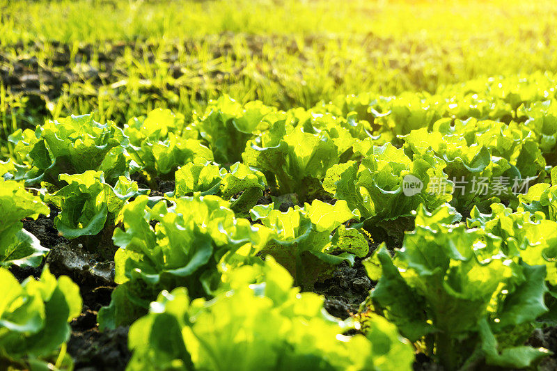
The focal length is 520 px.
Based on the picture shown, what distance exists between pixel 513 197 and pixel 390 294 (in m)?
1.31

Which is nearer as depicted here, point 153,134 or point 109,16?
point 153,134

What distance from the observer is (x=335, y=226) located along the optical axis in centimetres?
198

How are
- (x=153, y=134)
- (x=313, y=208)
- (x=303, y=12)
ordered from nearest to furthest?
1. (x=313, y=208)
2. (x=153, y=134)
3. (x=303, y=12)

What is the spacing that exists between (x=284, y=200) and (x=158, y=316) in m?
1.44

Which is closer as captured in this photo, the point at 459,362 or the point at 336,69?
the point at 459,362

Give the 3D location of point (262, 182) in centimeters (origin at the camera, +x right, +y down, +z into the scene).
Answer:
(-7, -2, 234)

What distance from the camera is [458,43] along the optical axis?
6.99m

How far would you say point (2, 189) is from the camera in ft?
5.84

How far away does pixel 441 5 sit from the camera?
469 inches

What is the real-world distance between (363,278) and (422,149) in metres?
0.67

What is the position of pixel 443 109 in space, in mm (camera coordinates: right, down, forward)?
(1060, -486, 3320)

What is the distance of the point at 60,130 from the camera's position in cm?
250

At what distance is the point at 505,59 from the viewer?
580 cm

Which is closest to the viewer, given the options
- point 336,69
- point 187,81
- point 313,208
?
point 313,208

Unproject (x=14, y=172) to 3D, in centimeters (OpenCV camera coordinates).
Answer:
(-132, -6, 260)

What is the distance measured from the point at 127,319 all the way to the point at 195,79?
3325mm

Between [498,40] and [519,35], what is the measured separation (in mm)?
603

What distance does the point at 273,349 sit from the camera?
46.9 inches

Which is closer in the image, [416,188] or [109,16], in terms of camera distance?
[416,188]

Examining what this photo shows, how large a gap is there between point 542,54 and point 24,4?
6575 mm

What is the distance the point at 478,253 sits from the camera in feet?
5.37

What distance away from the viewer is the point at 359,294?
2074 mm
